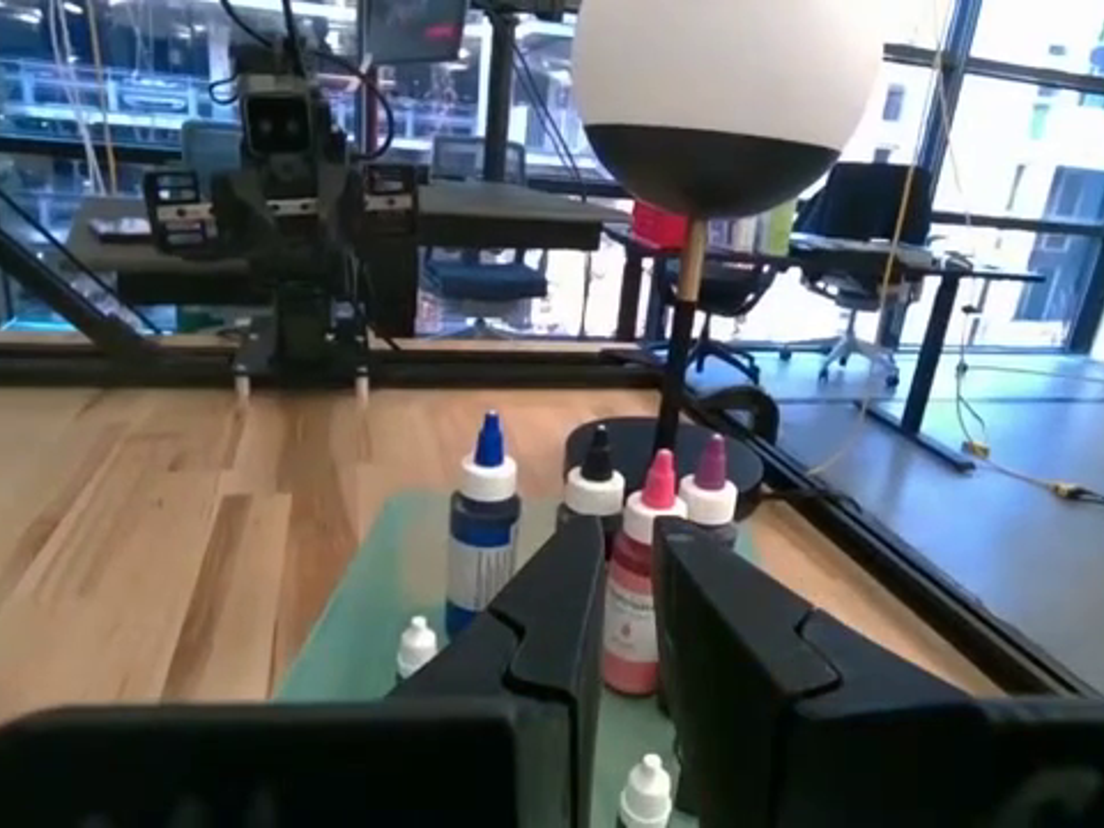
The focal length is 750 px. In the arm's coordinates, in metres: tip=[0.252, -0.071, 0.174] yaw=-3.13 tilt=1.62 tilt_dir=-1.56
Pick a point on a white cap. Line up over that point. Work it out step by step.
White cap: pixel (649, 783)
Where the gripper would land: below the picture
Gap right in the picture ≈ 0.032 m
Gap up in the picture ≈ 0.108 m
Picture right, in the arm's axes = (cos(yaw), sin(yaw)) = (cos(-3.13), sin(-3.13)) = (-1.000, -0.012)
Picture up, in the arm's axes = (-sin(yaw), cos(yaw)) = (0.012, -1.000)
Move = gap right × picture right + gap up × picture up = 0.032 × (-1.000, -0.012) + 0.108 × (0.012, -1.000) = (-0.031, -0.108) m
New position = tip + move = (0.252, -0.071) + (-0.031, -0.108) = (0.221, -0.179) m
Distance to move = √((-0.031)² + (-0.108)²) = 0.112 m
Lined up before the move (within 0.02 m)? 0.112 ≥ 0.02, so no
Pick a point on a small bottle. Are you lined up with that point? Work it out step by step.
Small bottle: pixel (592, 481)
Where the gripper would land: below the picture
Gap right in the picture ≈ 0.011 m
Gap up in the picture ≈ 0.226 m
Picture right, in the arm's axes = (cos(yaw), sin(yaw)) = (cos(-3.13), sin(-3.13)) = (-1.000, -0.012)
Picture up, in the arm's axes = (-sin(yaw), cos(yaw)) = (0.012, -1.000)
Move = gap right × picture right + gap up × picture up = 0.011 × (-1.000, -0.012) + 0.226 × (0.012, -1.000) = (-0.008, -0.226) m
New position = tip + move = (0.252, -0.071) + (-0.008, -0.226) = (0.244, -0.297) m
Distance to move = √((-0.008)² + (-0.226)²) = 0.226 m
Lined up (within 0.02 m)? 0.226 ≥ 0.02, so no
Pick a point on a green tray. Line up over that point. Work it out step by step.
Green tray: pixel (389, 589)
Where the gripper would land: below the picture
Gap right in the picture ≈ -0.093 m
Gap up in the picture ≈ 0.274 m
Picture right, in the arm's axes = (cos(yaw), sin(yaw)) = (cos(-3.13), sin(-3.13)) = (-1.000, -0.012)
Picture up, in the arm's axes = (-sin(yaw), cos(yaw)) = (0.012, -1.000)
Move = gap right × picture right + gap up × picture up = -0.093 × (-1.000, -0.012) + 0.274 × (0.012, -1.000) = (0.096, -0.273) m
New position = tip + move = (0.252, -0.071) + (0.096, -0.273) = (0.348, -0.344) m
Distance to move = √(0.096² + (-0.273)²) = 0.289 m
Lined up before the move (within 0.02 m)? 0.289 ≥ 0.02, so no
